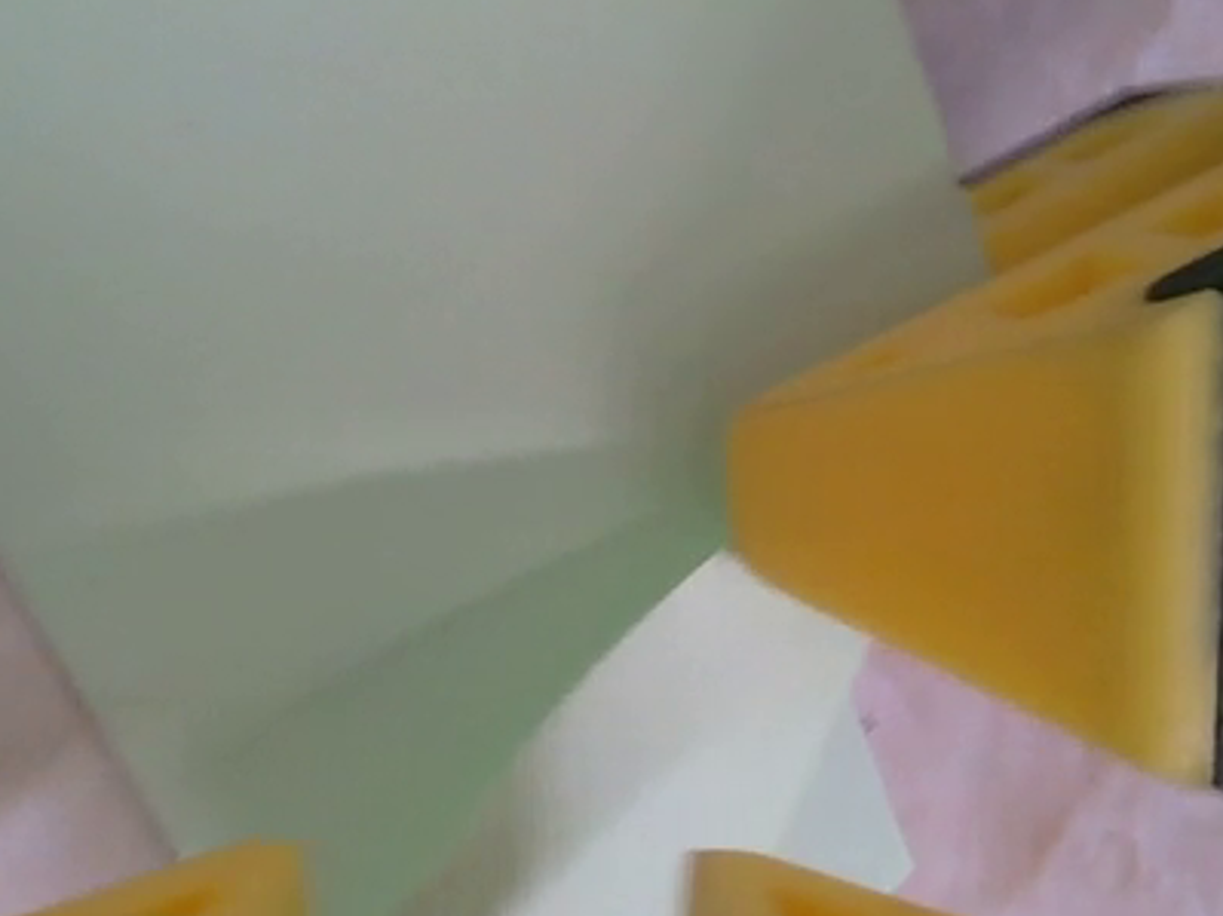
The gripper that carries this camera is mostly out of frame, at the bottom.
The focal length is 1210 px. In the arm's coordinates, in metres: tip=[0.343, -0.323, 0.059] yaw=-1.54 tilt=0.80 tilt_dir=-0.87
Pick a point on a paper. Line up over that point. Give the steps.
Paper: at (326, 139)
Spot straight below the gripper: (249, 792)
Error right in the picture ~ 0.007 m
Error up in the picture ~ 0.069 m
Picture right, in the arm's axes = (cos(yaw), sin(yaw)) = (cos(-1.54), sin(-1.54)) = (0.031, -1.000)
Picture up, in the arm's axes = (-sin(yaw), cos(yaw)) = (1.000, 0.031)
Move = error right * picture right + error up * picture up = 0.007 * (0.031, -1.000) + 0.069 * (1.000, 0.031) = (0.069, -0.005) m
Goal = tip + move = (0.343, -0.323) + (0.069, -0.005) = (0.412, -0.328) m
Distance to move = sqrt(0.069**2 + (-0.005)**2) = 0.069 m
Already lined up (within 0.02 m)? 0.069 >= 0.02, so no
